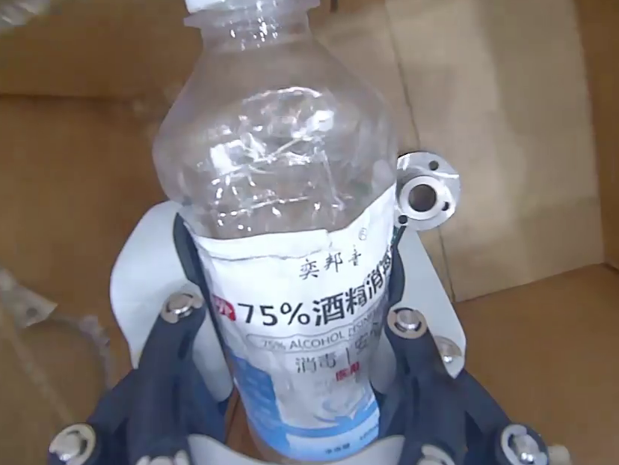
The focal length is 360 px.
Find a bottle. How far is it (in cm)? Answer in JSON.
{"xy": [274, 152], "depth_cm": 7.7}
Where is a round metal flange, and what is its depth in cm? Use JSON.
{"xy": [427, 182], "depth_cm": 23.8}
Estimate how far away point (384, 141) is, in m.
0.088
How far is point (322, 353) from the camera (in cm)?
9.9
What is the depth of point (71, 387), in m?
0.126
